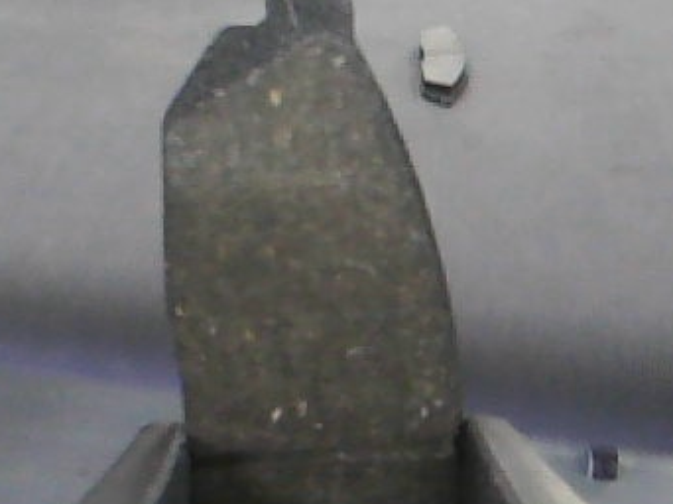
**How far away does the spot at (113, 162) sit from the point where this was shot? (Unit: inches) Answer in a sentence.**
The camera sees the spot at (113, 162) at a depth of 26.3 in.

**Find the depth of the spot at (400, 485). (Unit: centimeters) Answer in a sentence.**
The estimated depth of the spot at (400, 485) from the camera is 11.4 cm.

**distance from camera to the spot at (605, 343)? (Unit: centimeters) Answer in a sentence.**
From where the picture was taken, the spot at (605, 343) is about 51.9 cm away.

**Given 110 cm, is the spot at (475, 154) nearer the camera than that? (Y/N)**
Y

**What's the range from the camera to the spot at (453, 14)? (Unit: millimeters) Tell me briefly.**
The spot at (453, 14) is at a depth of 841 mm.

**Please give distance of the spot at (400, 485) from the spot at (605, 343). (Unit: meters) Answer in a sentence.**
The actual distance between the spot at (400, 485) and the spot at (605, 343) is close to 0.427 m.

